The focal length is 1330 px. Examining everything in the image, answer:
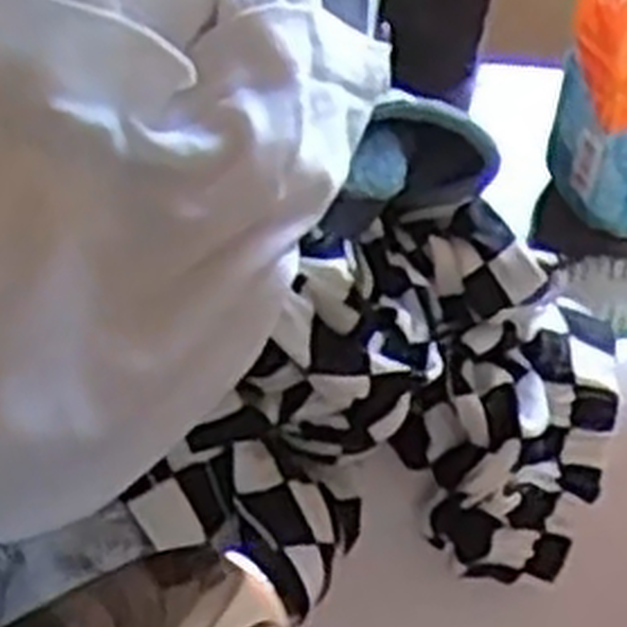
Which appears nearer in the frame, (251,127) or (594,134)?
(251,127)

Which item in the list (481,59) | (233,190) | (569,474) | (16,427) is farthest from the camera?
(481,59)

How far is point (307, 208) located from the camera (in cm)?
33.1

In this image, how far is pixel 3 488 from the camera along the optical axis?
0.962ft

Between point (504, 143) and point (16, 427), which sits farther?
point (504, 143)

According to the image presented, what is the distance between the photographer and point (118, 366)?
11.78 inches

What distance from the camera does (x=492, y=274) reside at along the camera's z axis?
0.414 m

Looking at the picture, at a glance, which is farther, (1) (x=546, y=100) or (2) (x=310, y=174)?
(1) (x=546, y=100)

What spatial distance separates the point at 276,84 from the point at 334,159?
0.031 m

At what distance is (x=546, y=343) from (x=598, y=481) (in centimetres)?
4.7

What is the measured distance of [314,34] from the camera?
1.148 ft

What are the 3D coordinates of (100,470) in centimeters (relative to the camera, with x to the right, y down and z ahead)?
(-4.9, 3.6, 30.7)

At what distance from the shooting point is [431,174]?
1.367 feet

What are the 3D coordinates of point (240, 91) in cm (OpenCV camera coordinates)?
(-1.8, -5.4, 32.4)

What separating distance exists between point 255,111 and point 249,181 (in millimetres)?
18

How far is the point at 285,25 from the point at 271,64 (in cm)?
1.3

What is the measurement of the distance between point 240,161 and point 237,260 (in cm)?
2.3

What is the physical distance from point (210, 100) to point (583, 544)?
0.203 m

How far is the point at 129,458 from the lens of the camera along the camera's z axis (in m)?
0.310

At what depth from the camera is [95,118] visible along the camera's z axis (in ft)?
0.973

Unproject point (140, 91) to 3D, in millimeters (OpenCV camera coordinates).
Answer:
(-39, -50, 298)

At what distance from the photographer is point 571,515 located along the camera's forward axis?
43.4 cm

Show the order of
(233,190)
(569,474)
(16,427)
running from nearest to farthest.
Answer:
(16,427), (233,190), (569,474)
